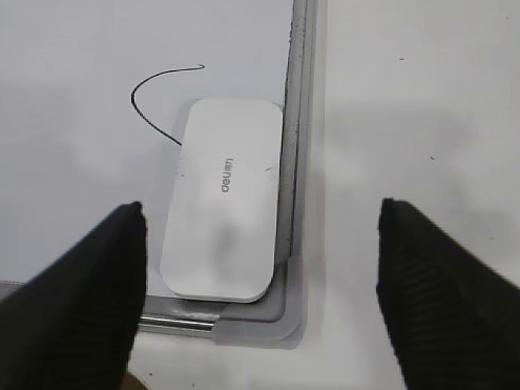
Operator: How far forward until the jaws are level with the eraser?
Robot: 0.151 metres
Operator: How should I move, left or right, to get my gripper in line with the eraser?
Robot: left
